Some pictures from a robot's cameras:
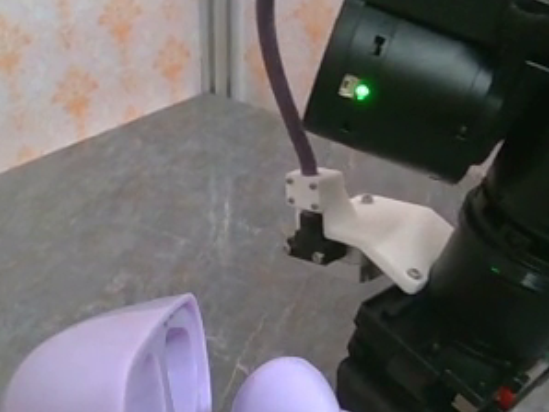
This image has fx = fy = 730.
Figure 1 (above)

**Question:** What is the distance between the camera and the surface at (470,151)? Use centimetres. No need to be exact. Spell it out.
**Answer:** twenty-four centimetres

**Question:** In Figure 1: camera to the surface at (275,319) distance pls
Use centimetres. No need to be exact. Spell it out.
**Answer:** forty-nine centimetres

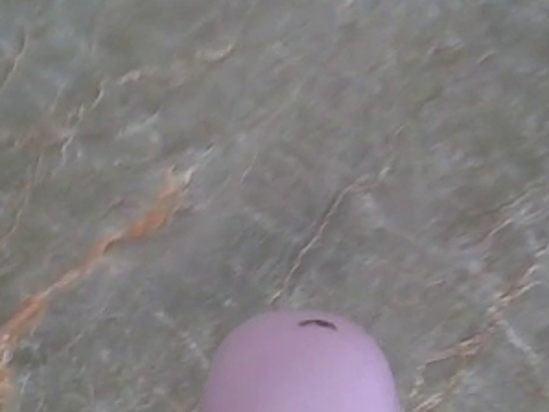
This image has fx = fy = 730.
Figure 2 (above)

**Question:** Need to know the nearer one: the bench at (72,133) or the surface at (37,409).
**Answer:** the surface at (37,409)

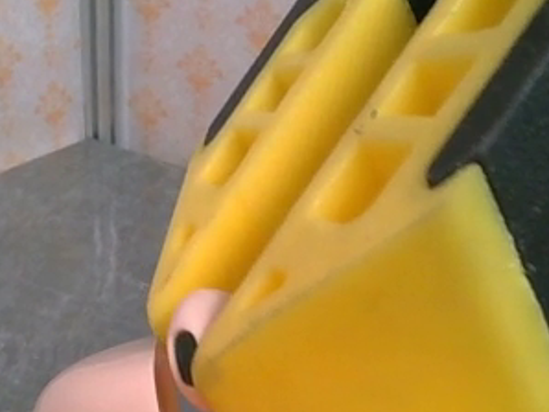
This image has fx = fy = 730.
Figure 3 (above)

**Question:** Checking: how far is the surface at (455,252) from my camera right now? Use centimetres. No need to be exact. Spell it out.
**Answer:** six centimetres

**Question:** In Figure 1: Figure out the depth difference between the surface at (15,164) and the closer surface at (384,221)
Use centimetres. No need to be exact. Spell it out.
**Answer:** forty centimetres

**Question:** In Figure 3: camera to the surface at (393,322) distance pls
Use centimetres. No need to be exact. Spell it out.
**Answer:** seven centimetres

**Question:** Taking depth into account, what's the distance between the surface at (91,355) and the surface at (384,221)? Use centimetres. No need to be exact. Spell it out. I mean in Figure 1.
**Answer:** twenty-seven centimetres

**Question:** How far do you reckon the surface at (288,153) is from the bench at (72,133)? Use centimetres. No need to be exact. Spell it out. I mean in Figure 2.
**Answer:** seven centimetres

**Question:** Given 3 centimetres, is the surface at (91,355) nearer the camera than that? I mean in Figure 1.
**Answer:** no

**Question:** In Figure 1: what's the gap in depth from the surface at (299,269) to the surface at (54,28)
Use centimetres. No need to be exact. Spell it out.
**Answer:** seventeen centimetres

